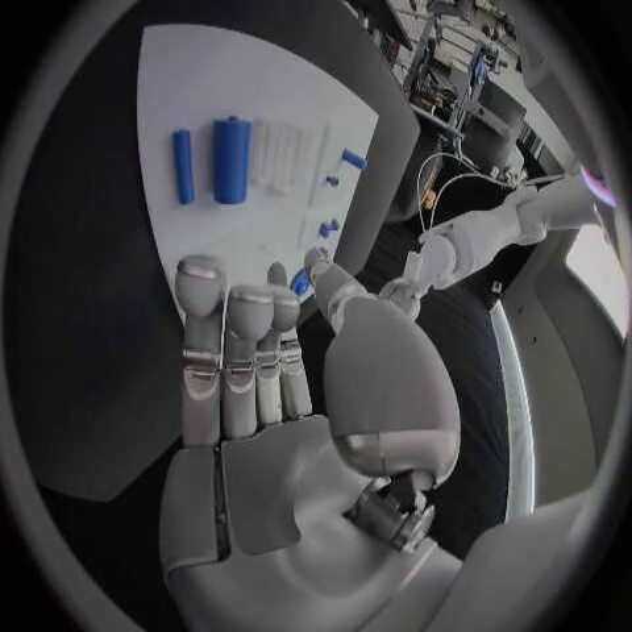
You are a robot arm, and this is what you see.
Comparing how far the spot at (x=258, y=192) and the spot at (x=173, y=224) are from the camera, the nearer is the spot at (x=173, y=224).
Of the two, the spot at (x=321, y=219) and the spot at (x=285, y=213), the farther is the spot at (x=321, y=219).
The spot at (x=274, y=157) lies at roughly 16.7 cm from the camera.
Looking through the camera, the spot at (x=233, y=206) is about 16.6 cm away.
